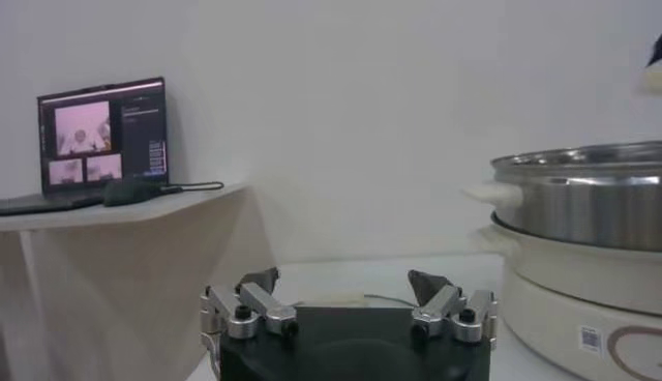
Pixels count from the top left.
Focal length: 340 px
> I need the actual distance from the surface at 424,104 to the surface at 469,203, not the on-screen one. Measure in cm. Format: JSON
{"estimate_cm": 23}
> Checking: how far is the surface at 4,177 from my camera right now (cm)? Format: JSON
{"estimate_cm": 95}
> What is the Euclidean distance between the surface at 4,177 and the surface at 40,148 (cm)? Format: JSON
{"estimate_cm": 20}
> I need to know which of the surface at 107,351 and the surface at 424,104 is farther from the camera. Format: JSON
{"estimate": "surface at 107,351"}
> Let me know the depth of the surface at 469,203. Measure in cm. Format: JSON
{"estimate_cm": 72}
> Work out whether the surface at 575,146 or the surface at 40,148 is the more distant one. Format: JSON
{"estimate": "surface at 40,148"}
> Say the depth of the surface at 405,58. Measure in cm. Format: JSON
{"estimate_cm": 71}
